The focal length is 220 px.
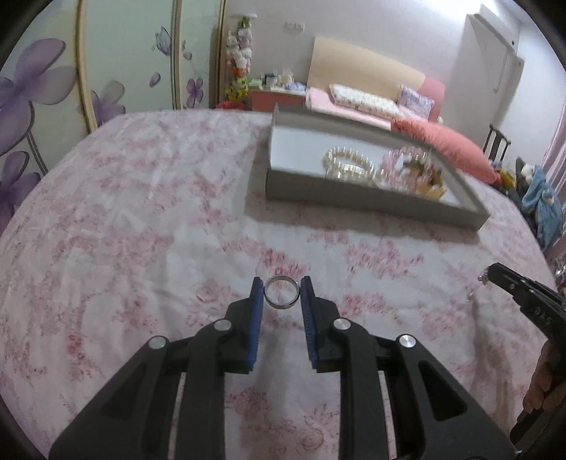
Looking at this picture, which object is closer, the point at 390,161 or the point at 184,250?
the point at 184,250

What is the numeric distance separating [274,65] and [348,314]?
219.3cm

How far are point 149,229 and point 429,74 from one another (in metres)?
2.615

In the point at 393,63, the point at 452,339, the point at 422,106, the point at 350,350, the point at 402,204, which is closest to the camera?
the point at 350,350

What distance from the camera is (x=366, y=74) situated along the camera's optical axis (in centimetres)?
154.6

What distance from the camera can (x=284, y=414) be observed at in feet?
0.296

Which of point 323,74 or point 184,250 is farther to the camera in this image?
point 323,74

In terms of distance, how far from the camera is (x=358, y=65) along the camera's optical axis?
4.891ft

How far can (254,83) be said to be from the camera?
158.0 centimetres

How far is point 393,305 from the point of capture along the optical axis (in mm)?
145

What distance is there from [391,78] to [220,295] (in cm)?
232.3

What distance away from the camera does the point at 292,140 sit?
0.961ft

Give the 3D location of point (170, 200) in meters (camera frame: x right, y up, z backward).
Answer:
(-0.106, 0.028, -0.185)

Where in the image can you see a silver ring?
[282, 295]

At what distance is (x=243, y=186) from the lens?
21.0 cm

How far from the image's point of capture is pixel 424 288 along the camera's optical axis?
0.517 feet

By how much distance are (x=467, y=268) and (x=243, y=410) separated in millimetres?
259

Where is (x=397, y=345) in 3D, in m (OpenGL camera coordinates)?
(0.040, -0.040, -0.061)
